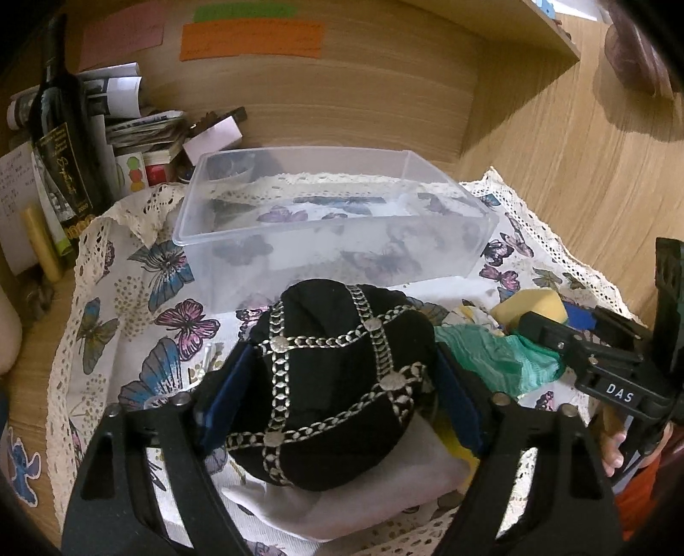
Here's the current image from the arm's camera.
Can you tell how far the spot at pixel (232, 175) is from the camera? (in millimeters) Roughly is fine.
260 mm
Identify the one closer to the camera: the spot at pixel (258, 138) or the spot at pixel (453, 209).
The spot at pixel (453, 209)
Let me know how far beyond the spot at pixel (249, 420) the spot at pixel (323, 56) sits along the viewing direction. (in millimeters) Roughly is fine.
201 mm
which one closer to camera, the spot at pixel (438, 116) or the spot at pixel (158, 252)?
The spot at pixel (158, 252)
